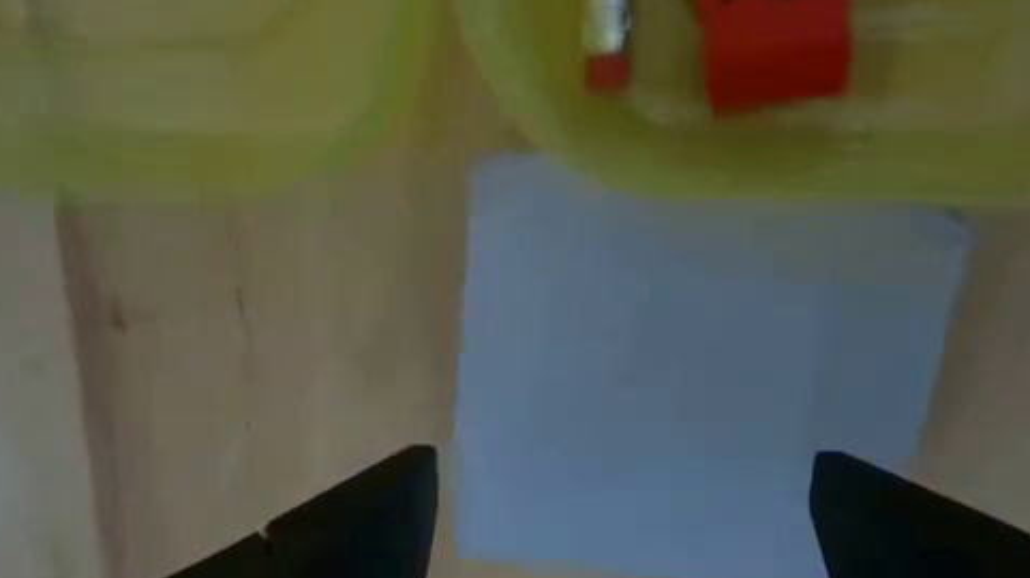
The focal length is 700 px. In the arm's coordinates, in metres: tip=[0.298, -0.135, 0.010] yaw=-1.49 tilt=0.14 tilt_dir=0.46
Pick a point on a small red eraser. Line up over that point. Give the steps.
Small red eraser: at (774, 18)
Going straight down, the gripper lands at: (634, 457)
Gap right in the image ≈ 0.018 m
Gap up in the image ≈ 0.069 m
Image right, in the arm's axes = (cos(yaw), sin(yaw)) = (cos(-1.49), sin(-1.49)) = (0.081, -0.997)
Image up, in the arm's axes = (-sin(yaw), cos(yaw)) = (0.997, 0.081)
Move = gap right × image right + gap up × image up = 0.018 × (0.081, -0.997) + 0.069 × (0.997, 0.081) = (0.070, -0.012) m
Target = tip + move = (0.298, -0.135) + (0.070, -0.012) = (0.368, -0.147) m
Distance to move = √(0.070² + (-0.012)²) = 0.071 m
Lined up before moving (within 0.02 m)? 0.071 ≥ 0.02, so no
